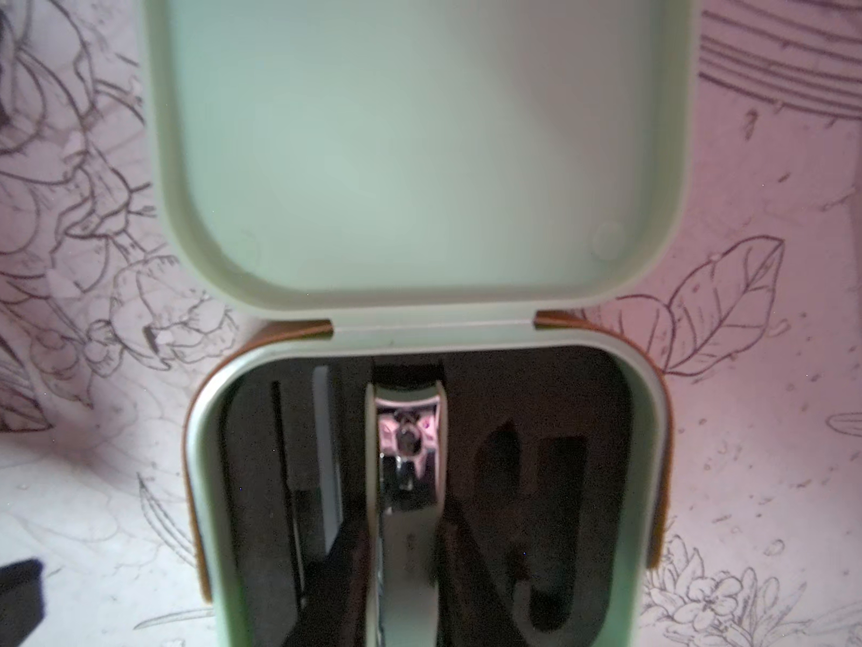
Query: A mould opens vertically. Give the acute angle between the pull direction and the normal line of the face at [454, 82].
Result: About 7 degrees.
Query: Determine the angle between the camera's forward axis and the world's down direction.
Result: About 16 degrees.
